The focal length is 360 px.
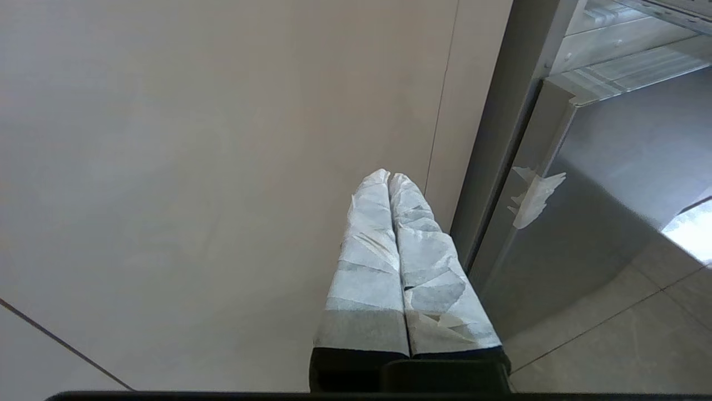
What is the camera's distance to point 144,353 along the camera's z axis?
446 mm

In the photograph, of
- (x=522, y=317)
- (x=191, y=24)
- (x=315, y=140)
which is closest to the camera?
(x=191, y=24)

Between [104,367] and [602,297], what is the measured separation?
1.25 m

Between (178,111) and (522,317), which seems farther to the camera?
(522,317)

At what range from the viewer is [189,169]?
0.30 meters

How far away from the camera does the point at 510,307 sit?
76.6cm

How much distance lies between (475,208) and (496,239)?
0.184ft

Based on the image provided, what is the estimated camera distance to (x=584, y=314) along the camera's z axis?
105.5 centimetres

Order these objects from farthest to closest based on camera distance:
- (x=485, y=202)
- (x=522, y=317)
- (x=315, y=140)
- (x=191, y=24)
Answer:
(x=522, y=317) > (x=485, y=202) > (x=315, y=140) > (x=191, y=24)

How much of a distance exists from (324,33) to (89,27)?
0.15 m

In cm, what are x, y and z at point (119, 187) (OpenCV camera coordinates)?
(-18.2, -1.2, 28.3)

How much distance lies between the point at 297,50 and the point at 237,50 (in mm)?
45

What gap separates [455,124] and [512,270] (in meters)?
0.30

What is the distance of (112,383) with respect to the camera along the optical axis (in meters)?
0.46

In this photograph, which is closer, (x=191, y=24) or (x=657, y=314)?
(x=191, y=24)

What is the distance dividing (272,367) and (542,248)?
0.50 m

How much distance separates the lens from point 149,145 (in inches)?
10.61

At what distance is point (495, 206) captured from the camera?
0.52 meters

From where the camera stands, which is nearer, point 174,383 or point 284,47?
point 284,47

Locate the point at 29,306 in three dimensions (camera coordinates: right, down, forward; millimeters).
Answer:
(-290, 92, 327)

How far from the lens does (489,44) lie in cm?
36.7

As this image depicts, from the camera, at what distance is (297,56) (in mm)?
274

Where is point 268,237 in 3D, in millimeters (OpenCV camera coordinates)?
(-93, 36, 396)
